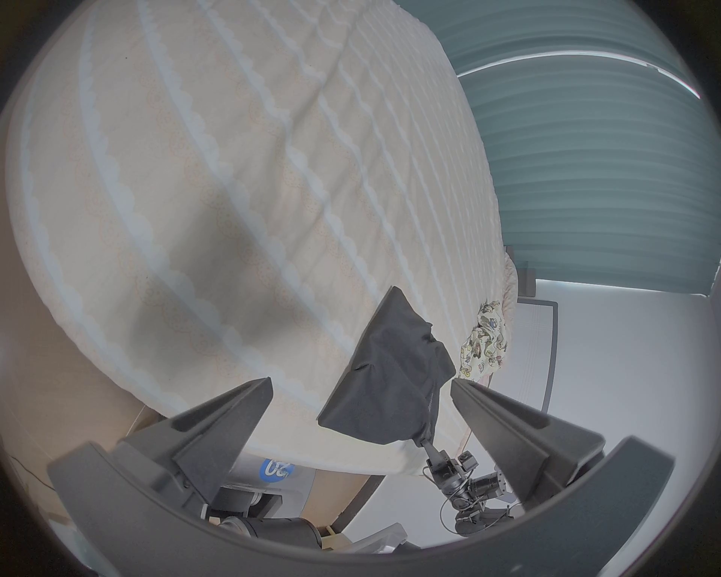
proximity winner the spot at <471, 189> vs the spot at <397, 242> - the spot at <397, 242>
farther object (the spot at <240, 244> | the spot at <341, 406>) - the spot at <341, 406>
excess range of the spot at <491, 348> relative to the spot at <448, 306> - 18.5 centimetres
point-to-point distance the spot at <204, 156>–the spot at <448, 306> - 50.4 centimetres
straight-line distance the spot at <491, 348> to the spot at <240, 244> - 81.9 centimetres
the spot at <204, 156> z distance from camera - 10.6 centimetres
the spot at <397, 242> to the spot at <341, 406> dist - 23.4 centimetres
